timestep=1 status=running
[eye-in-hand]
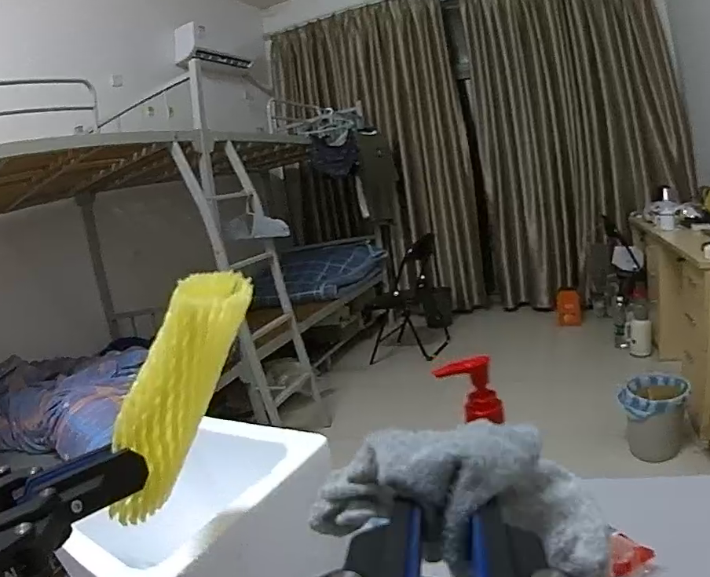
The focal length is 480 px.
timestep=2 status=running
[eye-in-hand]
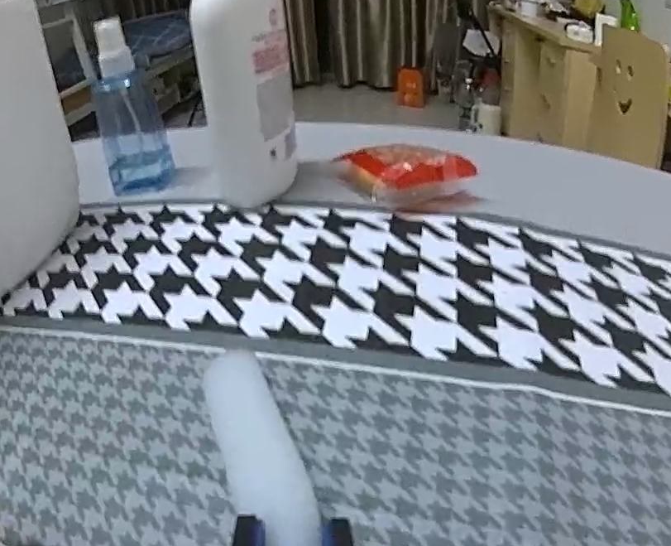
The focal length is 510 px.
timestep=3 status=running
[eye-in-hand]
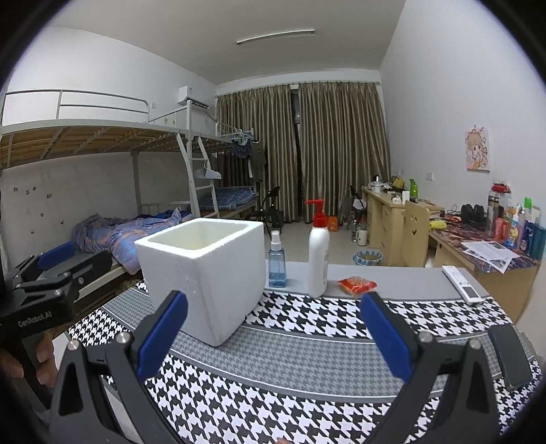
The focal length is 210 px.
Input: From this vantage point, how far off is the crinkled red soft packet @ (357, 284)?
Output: 1.4 ft.
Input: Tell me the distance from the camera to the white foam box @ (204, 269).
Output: 0.8 ft.
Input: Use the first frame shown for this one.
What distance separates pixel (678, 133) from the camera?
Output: 9.4 ft.
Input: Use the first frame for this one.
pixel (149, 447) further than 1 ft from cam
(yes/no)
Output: No.
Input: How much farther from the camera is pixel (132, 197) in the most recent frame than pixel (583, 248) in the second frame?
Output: 6.4 ft.
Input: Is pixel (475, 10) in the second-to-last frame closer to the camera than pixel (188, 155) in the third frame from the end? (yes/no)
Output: No.
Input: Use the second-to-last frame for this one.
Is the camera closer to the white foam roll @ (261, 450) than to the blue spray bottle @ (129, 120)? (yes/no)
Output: Yes.
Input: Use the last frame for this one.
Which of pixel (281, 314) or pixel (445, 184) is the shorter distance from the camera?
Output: Pixel (281, 314).
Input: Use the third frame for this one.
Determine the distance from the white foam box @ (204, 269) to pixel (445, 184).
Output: 6.7 ft.
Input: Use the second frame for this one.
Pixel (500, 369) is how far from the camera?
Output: 0.6 ft.
